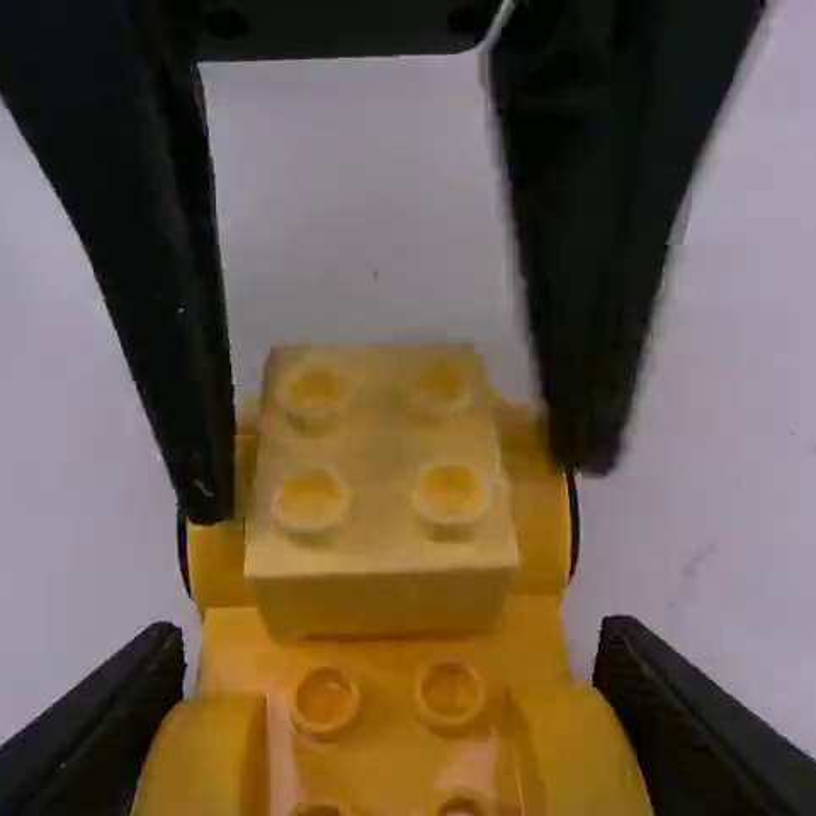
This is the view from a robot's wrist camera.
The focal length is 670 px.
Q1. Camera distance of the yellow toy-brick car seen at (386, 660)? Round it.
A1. 9 cm.

